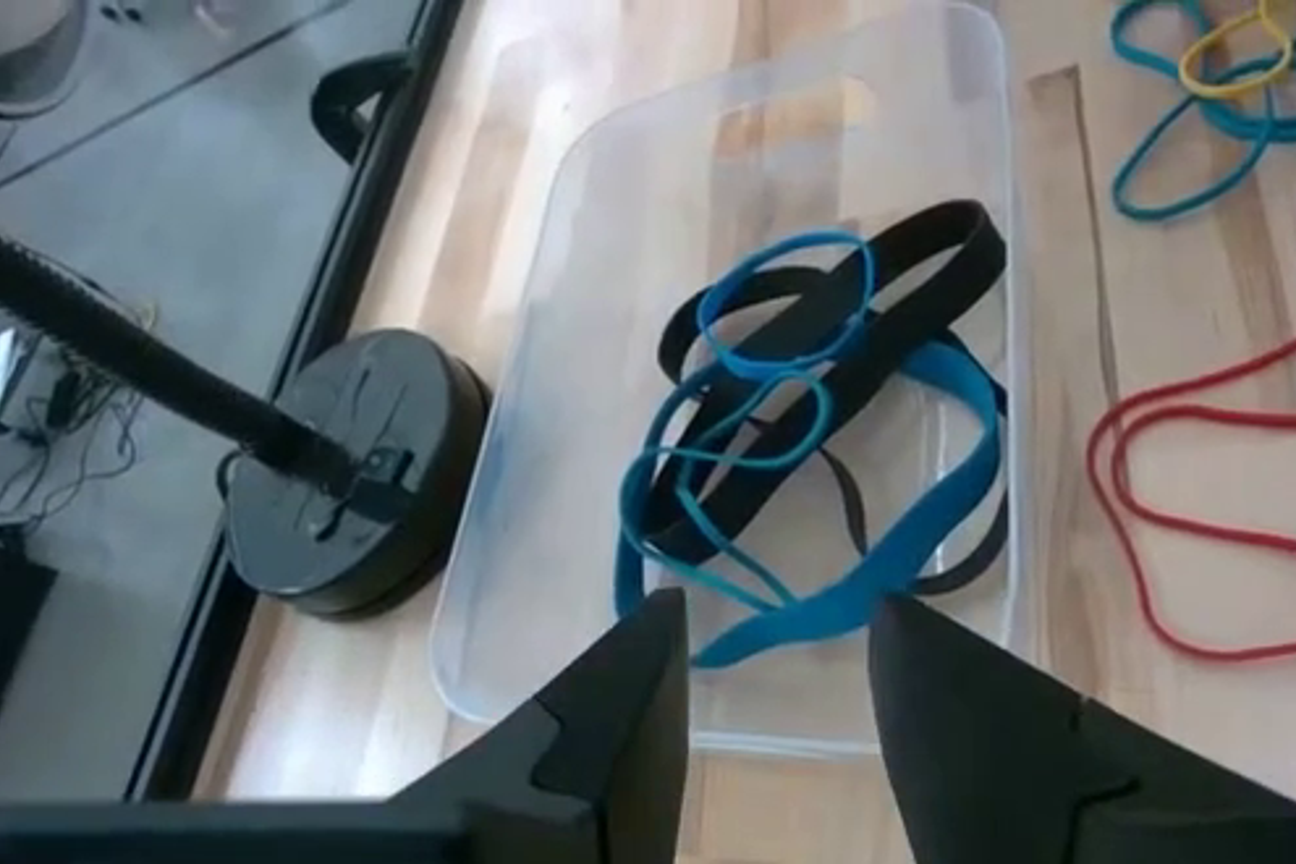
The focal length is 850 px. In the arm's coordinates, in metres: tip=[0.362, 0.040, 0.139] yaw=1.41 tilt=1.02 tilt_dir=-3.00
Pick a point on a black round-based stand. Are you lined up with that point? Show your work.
Black round-based stand: pixel (339, 553)
Going straight down, the gripper lands at: (983, 831)
Offset right in the image ~ -0.215 m
Offset up in the image ~ 0.113 m
Image right, in the arm's axes = (cos(yaw), sin(yaw)) = (cos(1.41), sin(1.41)) = (0.160, 0.987)
Image up, in the arm's axes = (-sin(yaw), cos(yaw)) = (-0.987, 0.160)
Move = offset right * image right + offset up * image up = -0.215 * (0.160, 0.987) + 0.113 * (-0.987, 0.160) = (-0.146, -0.194) m
New position = tip + move = (0.362, 0.040) + (-0.146, -0.194) = (0.216, -0.154) m
Length of the move = sqrt((-0.146)**2 + (-0.194)**2) = 0.243 m
Lined up (within 0.02 m)? 0.243 >= 0.02, so no
